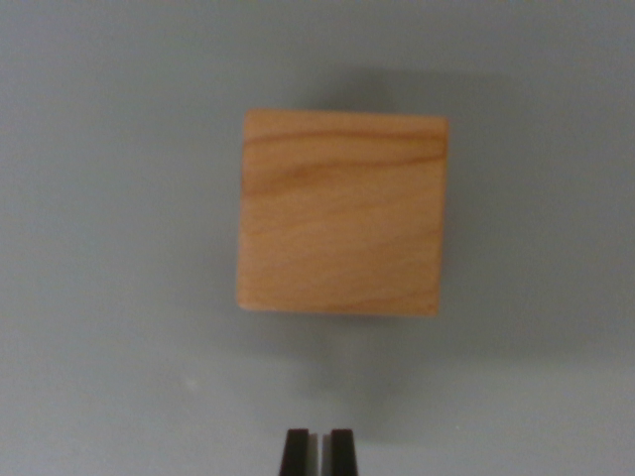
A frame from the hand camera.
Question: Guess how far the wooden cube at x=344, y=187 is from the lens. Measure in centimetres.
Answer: The wooden cube at x=344, y=187 sits about 13.0 centimetres away.

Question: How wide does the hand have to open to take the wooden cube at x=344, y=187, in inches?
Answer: Approximately 1.7 inches.

